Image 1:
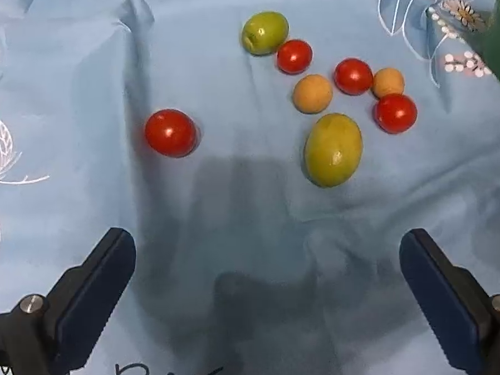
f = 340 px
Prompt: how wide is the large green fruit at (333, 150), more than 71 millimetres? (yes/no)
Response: No

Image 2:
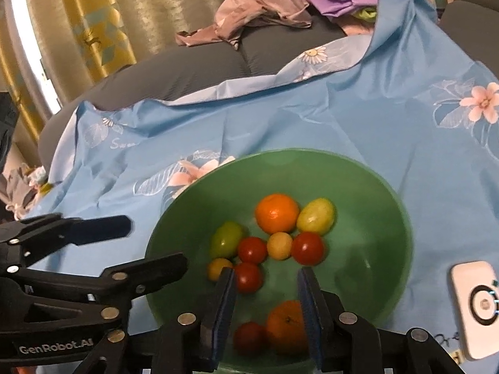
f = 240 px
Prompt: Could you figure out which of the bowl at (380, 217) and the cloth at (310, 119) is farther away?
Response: The cloth

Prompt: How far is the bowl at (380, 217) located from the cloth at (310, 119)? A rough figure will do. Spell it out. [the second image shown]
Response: Two hundred eighty-eight millimetres

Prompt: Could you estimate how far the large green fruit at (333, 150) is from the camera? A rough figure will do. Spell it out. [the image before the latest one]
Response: One hundred eighty-eight millimetres

